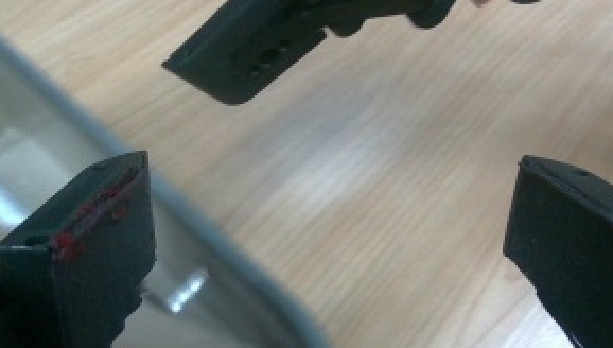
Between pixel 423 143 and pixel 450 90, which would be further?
pixel 450 90

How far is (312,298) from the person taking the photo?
0.218 m

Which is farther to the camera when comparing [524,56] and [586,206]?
[524,56]

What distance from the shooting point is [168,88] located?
0.947 ft

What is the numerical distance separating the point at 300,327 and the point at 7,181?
0.205 m

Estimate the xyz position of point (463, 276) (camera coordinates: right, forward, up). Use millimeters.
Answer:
(75, 225, -49)

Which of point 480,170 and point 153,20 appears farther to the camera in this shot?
point 153,20

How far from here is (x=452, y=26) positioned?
1.061 ft

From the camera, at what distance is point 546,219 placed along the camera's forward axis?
90 mm

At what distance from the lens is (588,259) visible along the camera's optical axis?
0.261 ft

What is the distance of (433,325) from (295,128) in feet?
0.427

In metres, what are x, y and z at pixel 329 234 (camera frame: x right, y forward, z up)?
(0.012, 0.236, -0.031)

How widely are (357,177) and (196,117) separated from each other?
0.103 metres

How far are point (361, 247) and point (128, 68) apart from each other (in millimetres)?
191

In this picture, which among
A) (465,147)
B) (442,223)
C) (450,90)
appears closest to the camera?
(442,223)

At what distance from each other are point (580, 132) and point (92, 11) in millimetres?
336

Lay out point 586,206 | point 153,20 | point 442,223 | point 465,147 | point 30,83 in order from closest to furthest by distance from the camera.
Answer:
point 586,206, point 30,83, point 442,223, point 465,147, point 153,20

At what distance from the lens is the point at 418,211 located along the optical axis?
244 mm

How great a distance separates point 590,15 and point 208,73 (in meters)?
0.322

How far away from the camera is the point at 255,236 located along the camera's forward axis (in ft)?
0.768

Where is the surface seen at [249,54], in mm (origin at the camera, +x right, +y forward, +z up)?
(-15, 119, 31)

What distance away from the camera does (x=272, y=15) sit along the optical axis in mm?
113

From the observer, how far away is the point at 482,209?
0.246 m
